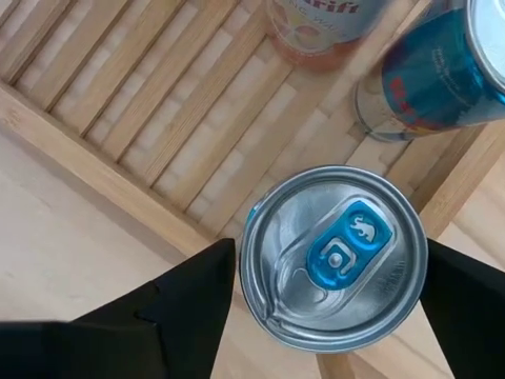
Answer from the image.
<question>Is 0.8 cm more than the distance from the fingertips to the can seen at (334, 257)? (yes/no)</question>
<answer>No.</answer>
